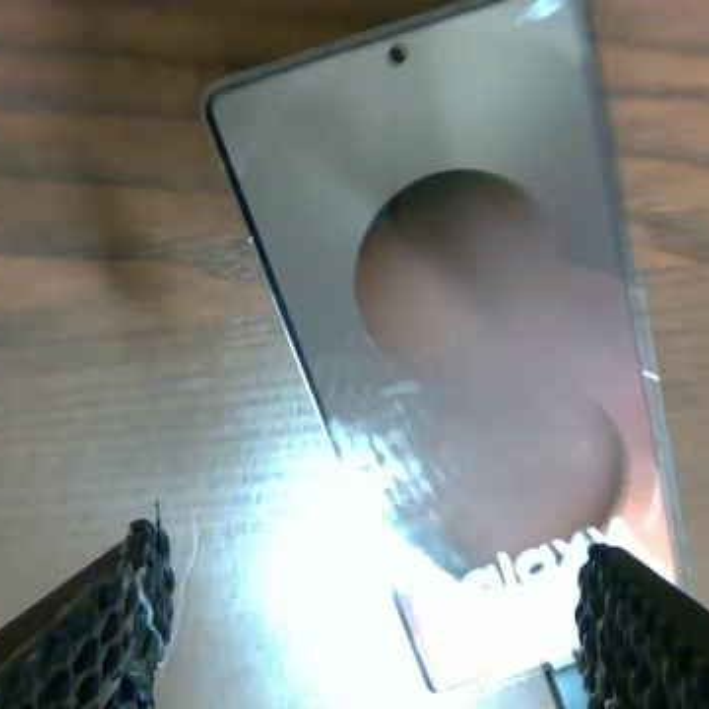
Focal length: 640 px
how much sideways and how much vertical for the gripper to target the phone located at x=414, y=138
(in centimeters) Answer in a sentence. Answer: For the TCP to aim directly at the phone, the required in-plane correction is 0.6 cm to the right and 5.4 cm up.
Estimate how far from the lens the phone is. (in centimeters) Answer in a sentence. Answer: The estimated depth of the phone from the camera is 13.0 cm.
